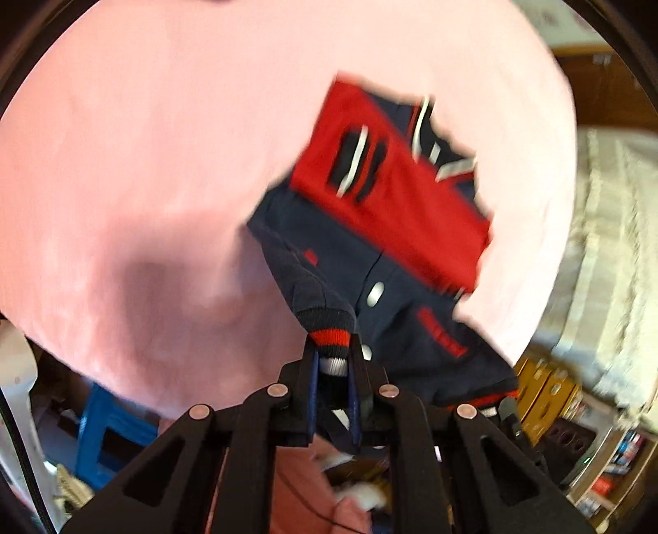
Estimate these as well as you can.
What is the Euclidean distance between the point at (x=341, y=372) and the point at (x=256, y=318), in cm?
19.5
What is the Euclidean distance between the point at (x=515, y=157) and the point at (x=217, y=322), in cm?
64.6
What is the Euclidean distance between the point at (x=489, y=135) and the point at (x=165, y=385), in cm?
66.7
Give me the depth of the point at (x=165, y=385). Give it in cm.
24.9
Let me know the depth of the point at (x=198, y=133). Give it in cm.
20.2
